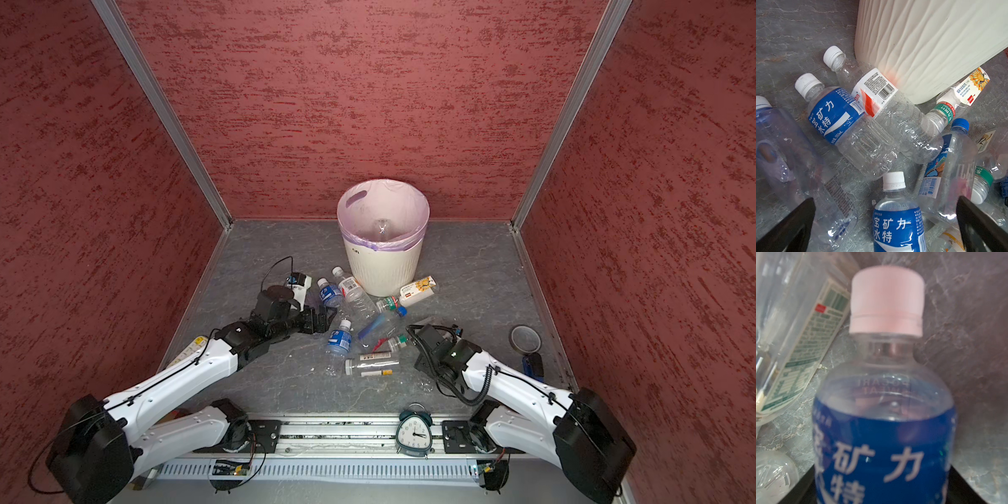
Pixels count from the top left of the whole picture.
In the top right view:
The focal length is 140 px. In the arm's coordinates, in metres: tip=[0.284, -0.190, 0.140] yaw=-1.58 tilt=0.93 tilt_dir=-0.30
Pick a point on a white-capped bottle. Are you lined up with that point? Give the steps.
White-capped bottle: pixel (897, 227)
Spot straight below the gripper: (851, 197)
Error right in the image ≈ 0.042 m
Error up in the image ≈ -0.026 m
Image right, in the arm's axes = (cos(yaw), sin(yaw)) = (cos(-1.58), sin(-1.58)) = (-0.009, -1.000)
Image up, in the arm's axes = (-sin(yaw), cos(yaw)) = (1.000, -0.009)
Move = error right × image right + error up × image up = 0.042 × (-0.009, -1.000) + (-0.026) × (1.000, -0.009) = (-0.026, -0.042) m
Target = tip + move = (0.284, -0.190) + (-0.026, -0.042) = (0.258, -0.232) m
Distance to move = √((-0.026)² + (-0.042)²) = 0.049 m
Lined up (within 0.02 m)? 0.049 ≥ 0.02, so no
